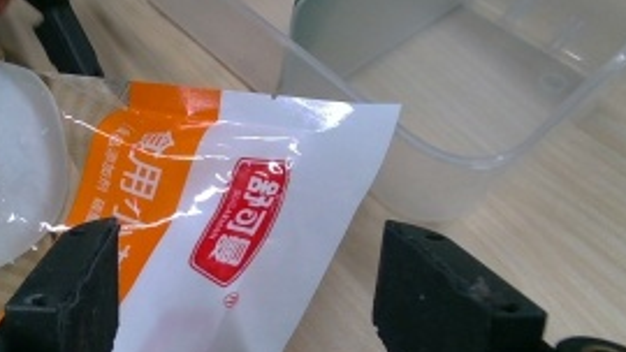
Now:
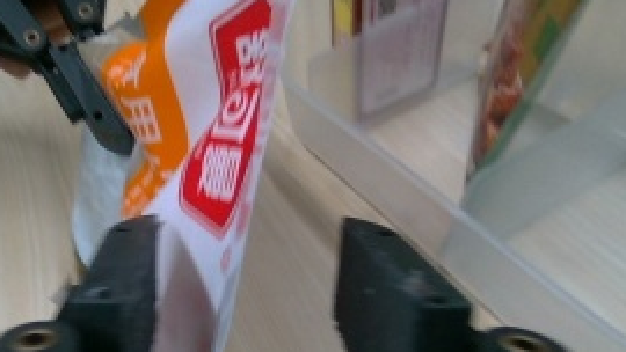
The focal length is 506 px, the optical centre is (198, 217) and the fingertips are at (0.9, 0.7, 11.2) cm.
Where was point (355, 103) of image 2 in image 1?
out of view
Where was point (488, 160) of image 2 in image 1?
out of view
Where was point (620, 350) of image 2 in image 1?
[422, 158]
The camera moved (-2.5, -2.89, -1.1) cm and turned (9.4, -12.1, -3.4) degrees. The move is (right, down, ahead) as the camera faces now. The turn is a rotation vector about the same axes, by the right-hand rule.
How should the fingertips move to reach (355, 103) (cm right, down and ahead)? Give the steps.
In image 1: out of view, so can't triangulate
Depth ≈ 29.8 cm
Right of the camera = (x − centre x) × depth / focal length = (355 − 198) × 29.8 / 506 = 9.2 cm
Down from the camera = (y − centre y) × depth / focal length = (103 − 217) × 29.8 / 506 = -6.7 cm
Offset = (right, down, depth) − fingertips = (9.2, -6.7, 29.8) − (0.9, 0.7, 11.2) = (8.3, -7.4, 18.6) cm
If I closed now, would that point be between the fingertips? no
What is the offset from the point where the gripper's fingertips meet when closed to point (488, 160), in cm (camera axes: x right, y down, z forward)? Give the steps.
In image 1: out of view, so can't triangulate
Depth ≈ 18.7 cm
Right of the camera = (x − centre x) × depth / focal length = (488 − 198) × 18.7 / 506 = 10.7 cm
Down from the camera = (y − centre y) × depth / focal length = (160 − 217) × 18.7 / 506 = -2.1 cm
Offset = (right, down, depth) − fingertips = (10.7, -2.1, 18.7) − (0.9, 0.7, 11.2) = (9.8, -2.8, 7.5) cm
If I closed now, would that point be between the fingertips? no
